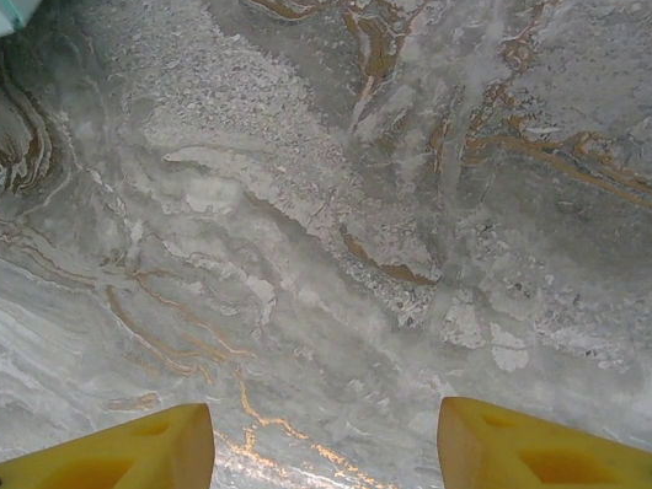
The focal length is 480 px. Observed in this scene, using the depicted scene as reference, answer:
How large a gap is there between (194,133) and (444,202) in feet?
0.341

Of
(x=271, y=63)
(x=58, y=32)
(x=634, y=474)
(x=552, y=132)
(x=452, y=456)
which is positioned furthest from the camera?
(x=58, y=32)

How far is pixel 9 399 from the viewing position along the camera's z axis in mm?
213

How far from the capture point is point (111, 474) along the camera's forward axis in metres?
0.072

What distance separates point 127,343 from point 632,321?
18.9 cm

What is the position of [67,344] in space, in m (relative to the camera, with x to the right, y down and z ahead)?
(-0.113, 0.044, 0.207)

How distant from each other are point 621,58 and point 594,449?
0.141 m

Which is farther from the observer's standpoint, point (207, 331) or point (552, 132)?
point (207, 331)

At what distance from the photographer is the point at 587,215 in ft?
0.525

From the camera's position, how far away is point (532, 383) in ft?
0.531

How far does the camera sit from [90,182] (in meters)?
0.208

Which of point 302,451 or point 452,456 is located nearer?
point 452,456

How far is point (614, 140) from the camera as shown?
15.9 cm

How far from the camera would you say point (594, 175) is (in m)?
0.160

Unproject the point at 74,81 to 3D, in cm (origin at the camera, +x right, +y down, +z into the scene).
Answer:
(-11.3, -7.3, 21.2)

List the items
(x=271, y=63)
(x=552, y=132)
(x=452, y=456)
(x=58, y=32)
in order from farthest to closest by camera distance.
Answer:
(x=58, y=32) → (x=271, y=63) → (x=552, y=132) → (x=452, y=456)

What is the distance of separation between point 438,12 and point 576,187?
0.079 metres

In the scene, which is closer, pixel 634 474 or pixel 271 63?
pixel 634 474

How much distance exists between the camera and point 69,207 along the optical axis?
21.0cm

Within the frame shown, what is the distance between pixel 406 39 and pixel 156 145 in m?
0.109

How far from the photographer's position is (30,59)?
8.59 inches

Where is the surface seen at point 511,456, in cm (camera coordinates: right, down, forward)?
(2.6, 3.0, 6.8)

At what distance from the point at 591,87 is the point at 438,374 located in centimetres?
11.1
